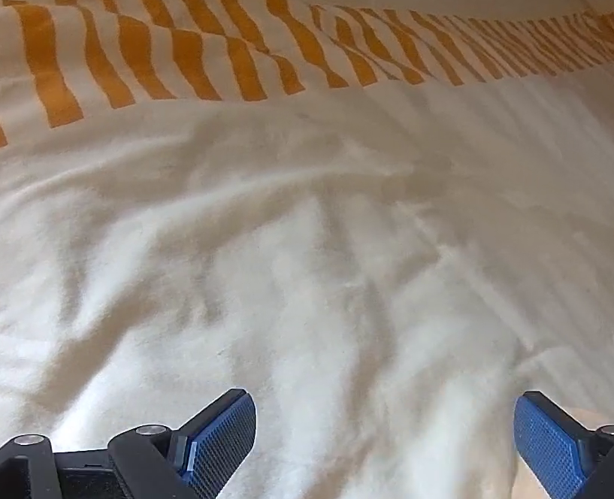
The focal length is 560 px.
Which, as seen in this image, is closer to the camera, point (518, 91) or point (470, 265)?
point (470, 265)

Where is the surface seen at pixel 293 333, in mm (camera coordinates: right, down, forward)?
(-5, 32, 216)

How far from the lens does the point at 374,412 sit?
0.20m

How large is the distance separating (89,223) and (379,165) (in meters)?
0.17

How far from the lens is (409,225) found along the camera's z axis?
0.29 meters

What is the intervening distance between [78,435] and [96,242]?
2.96 inches

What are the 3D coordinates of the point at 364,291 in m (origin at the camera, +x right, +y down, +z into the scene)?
(0.025, 0.018, 0.245)

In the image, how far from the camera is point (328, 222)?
26.2cm

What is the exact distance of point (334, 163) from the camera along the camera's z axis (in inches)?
11.56

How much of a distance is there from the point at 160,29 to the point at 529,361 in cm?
25.8

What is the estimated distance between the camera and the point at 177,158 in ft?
0.81

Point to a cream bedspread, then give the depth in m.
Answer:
[316, 238], 0.253 m

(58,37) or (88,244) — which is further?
(58,37)

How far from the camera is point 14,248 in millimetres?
187

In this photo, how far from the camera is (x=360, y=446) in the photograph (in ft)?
0.64

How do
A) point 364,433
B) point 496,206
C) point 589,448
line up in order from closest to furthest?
1. point 589,448
2. point 364,433
3. point 496,206

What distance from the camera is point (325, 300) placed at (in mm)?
232

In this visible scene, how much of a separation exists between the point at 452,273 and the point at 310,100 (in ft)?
0.42
